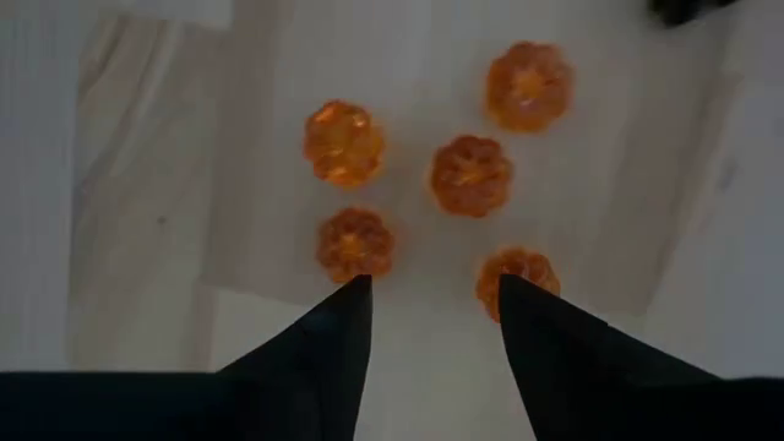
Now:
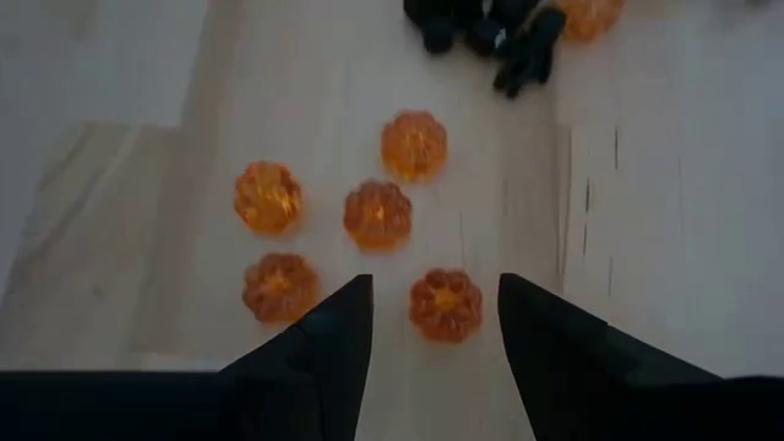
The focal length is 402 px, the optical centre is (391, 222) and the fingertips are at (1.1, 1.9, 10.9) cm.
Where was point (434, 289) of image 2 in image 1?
[509, 271]
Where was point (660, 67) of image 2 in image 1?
out of view
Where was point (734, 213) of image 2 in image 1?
out of view
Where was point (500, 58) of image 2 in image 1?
out of view
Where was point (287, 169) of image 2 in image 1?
[366, 112]
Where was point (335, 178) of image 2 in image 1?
[422, 121]
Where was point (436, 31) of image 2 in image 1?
out of view
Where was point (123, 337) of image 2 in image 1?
[197, 273]
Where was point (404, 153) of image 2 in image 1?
[513, 104]
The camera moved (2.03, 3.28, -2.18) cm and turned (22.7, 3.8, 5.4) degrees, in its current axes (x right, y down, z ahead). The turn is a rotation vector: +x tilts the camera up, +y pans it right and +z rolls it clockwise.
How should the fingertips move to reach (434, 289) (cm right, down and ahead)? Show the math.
Match in image 1: (509, 271)
Lens distortion: small
Without the rotation = (509, 271) rotated by (-22.7, -3.8, -5.4) degrees = (507, 435)
Shift in y = 435 − 289 = 146 px
Pixels from centre = 435 − 222 = 213 px
Depth = (focal length × move down − pixels from centre × move ahead) ÷ shift = (402 × 3.28 − 213 × (-2.18)) ÷ 146 = (1318.56 − (-464.34)) ÷ 146 = 1782.9 ÷ 146 = 12.2 cm
Right of the camera = (x − centre x) × depth ÷ focal length = (434 − 391) × 12.2 ÷ 402 = 1.3 cm
Down from the camera = (y − centre y) × depth ÷ focal length = (289 − 222) × 12.2 ÷ 402 = 2.0 cm
From the fingertips = (right, down, depth) − fingertips = (1.3, 2.0, 12.2) − (1.1, 1.9, 10.9) = (0.2, 0.1, 1.3) cm
Is that point where the fingertips would close? maybe
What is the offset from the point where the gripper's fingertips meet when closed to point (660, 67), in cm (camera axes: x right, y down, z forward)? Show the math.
Match in image 1: out of view, so can't triangulate
Estimated depth ≈ 15.0 cm
Right of the camera ≈ 10.2 cm
Down from the camera ≈ -5.9 cm
From the fingertips = (right, down, depth) − fingertips = (10.2, -5.9, 15.0) − (1.1, 1.9, 10.9) = (9.1, -7.8, 4.1) cm
Is that point where the fingertips would close? no
